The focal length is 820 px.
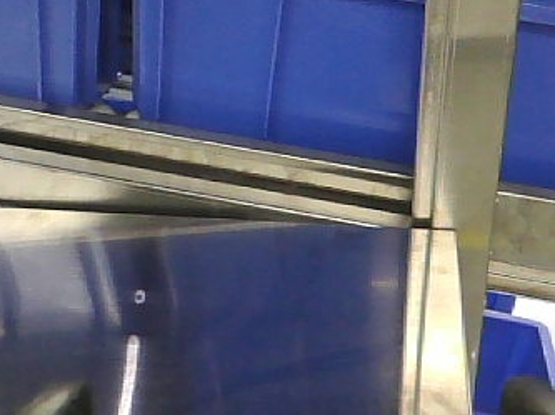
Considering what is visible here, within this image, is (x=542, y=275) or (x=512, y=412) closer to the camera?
(x=512, y=412)

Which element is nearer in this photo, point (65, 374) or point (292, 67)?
point (65, 374)

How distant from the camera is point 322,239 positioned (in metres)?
0.661

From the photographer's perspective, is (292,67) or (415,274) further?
(292,67)

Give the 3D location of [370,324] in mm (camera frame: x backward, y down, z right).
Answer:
(-559, 80, 64)

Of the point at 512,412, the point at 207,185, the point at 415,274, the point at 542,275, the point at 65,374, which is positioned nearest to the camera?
the point at 512,412

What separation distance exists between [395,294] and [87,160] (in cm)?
30.2

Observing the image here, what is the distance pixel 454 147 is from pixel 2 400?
37.2cm

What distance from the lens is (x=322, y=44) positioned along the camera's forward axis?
713 mm

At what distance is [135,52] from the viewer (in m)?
0.746

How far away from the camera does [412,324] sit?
55.8 centimetres

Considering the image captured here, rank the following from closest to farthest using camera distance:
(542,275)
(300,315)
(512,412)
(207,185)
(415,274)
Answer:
(512,412) < (300,315) < (415,274) < (207,185) < (542,275)

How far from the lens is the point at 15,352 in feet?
1.741

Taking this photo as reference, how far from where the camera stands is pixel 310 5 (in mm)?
698

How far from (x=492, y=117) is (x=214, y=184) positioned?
0.790 feet

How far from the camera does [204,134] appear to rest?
2.433 feet

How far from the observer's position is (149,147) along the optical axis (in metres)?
0.733

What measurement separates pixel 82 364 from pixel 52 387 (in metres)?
0.026

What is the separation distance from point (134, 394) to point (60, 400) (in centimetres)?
40.0

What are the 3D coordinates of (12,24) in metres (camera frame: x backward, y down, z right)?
(-0.723, -0.158, -0.228)

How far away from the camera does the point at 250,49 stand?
2.381 feet

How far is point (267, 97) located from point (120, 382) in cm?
32.7

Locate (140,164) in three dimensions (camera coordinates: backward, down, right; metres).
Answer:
(-0.735, -0.039, -0.121)
